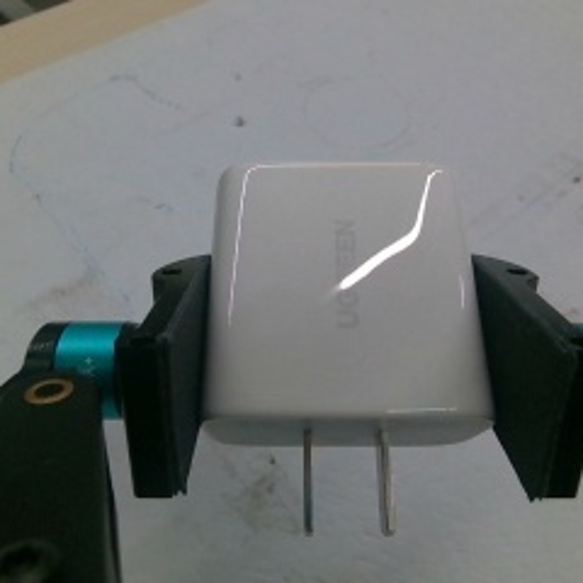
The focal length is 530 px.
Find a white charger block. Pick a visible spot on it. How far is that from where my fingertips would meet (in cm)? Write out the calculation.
Where the fingertips would meet: at (336, 326), depth ≈ 11.4 cm
White charger block: at (346, 358), depth ≈ 9.0 cm
Ahead = object depth - fingertip depth = 9.0 - 11.4 = -2.4 cm
Right of the fingertips ≈ 0.0 cm
Down from the fingertips ≈ 0.4 cm
Distance = sqrt(ahead^2 + right^2 + down^2) = sqrt((-2.4)^2 + 0.0^2 + 0.4^2) = 2.4 cm
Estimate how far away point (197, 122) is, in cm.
23.8
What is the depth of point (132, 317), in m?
0.183
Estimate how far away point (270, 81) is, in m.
0.256
